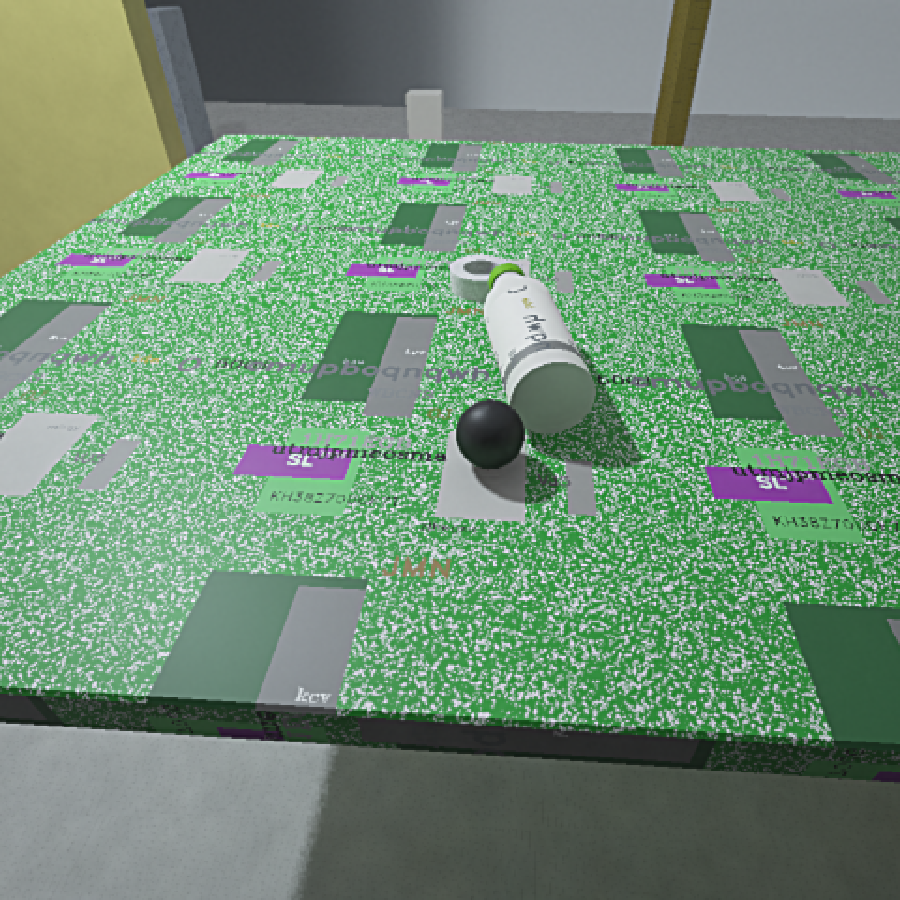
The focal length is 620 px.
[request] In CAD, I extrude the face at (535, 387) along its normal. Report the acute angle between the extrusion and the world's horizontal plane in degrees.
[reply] 0
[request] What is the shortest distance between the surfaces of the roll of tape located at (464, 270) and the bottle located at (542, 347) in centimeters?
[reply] 1.9
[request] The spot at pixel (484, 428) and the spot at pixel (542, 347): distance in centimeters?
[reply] 6.8
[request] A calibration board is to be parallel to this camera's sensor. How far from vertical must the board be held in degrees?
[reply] 39
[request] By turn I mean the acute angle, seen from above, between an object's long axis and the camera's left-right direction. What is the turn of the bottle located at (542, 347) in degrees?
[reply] 84
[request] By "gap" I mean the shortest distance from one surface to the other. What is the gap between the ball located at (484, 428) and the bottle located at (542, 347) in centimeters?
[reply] 0.6
